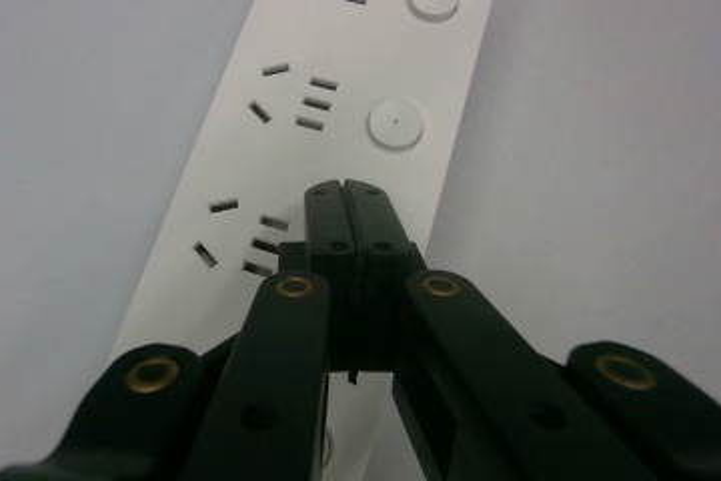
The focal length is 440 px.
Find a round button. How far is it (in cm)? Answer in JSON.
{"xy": [395, 123], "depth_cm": 11.7}
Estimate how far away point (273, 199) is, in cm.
11.5
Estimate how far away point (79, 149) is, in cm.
15.6
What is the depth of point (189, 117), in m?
0.156
